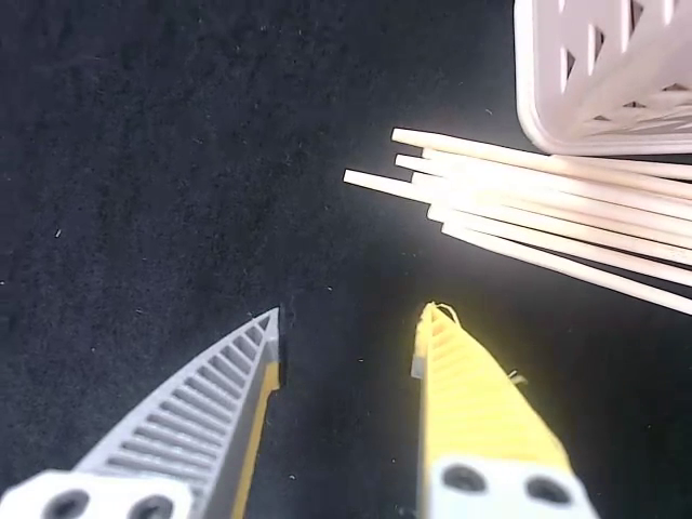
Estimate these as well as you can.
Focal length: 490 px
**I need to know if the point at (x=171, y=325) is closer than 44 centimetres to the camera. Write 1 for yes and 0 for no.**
1

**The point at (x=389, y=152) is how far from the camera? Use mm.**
185 millimetres

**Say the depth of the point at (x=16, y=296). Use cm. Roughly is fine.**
18 centimetres

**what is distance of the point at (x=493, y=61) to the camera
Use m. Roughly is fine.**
0.19 metres

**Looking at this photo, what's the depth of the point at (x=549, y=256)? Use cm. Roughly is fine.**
19 centimetres

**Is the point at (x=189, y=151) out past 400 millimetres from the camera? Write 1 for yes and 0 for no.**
0

